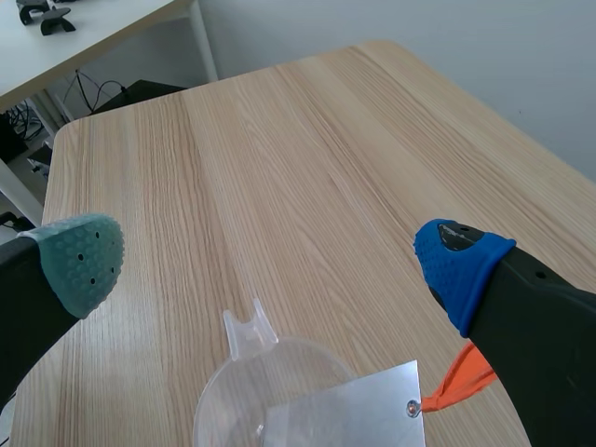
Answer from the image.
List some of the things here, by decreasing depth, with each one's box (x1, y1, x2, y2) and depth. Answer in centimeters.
- black plastic part: [0, 211, 34, 232]; 133.0 cm
- black plastic part: [41, 7, 75, 35]; 79.5 cm
- white desk: [0, 0, 217, 225]; 73.0 cm
- clear plastic bowl: [194, 300, 356, 447]; 29.4 cm

